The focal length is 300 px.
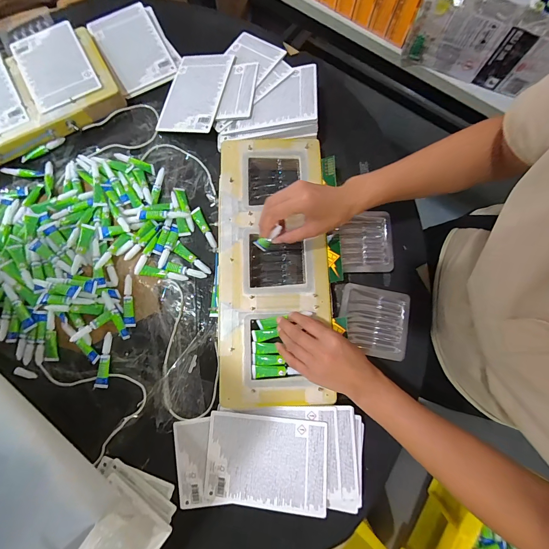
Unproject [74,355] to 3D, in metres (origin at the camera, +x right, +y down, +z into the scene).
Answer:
(-0.315, 0.127, 0.471)

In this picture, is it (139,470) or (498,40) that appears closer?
(139,470)

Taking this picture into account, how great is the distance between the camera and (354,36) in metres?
0.61

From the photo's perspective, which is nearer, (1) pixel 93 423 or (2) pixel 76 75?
(1) pixel 93 423

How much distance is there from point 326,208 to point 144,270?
1.011ft

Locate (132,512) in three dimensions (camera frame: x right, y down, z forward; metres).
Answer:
(-0.151, 0.253, 0.318)

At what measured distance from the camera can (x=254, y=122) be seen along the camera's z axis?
0.51 metres

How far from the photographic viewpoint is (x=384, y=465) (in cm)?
69.2

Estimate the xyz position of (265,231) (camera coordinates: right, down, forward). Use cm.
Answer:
(-1.3, -5.8, 40.1)

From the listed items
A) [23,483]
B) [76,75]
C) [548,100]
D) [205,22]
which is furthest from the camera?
[205,22]

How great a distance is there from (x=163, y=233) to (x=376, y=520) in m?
0.75

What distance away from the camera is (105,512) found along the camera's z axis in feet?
0.99

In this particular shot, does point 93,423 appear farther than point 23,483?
Yes

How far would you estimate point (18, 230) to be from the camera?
49.2 centimetres

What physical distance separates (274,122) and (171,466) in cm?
56.6

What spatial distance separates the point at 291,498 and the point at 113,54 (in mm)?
806

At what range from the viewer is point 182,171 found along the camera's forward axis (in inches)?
21.18

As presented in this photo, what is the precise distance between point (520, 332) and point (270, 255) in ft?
1.05

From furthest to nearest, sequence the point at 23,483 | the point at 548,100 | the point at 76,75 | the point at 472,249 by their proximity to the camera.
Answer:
the point at 76,75 > the point at 472,249 > the point at 23,483 > the point at 548,100

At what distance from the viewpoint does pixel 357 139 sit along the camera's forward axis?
54.1cm

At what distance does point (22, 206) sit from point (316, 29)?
675 millimetres

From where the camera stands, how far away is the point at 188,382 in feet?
1.52

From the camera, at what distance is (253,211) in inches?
19.10
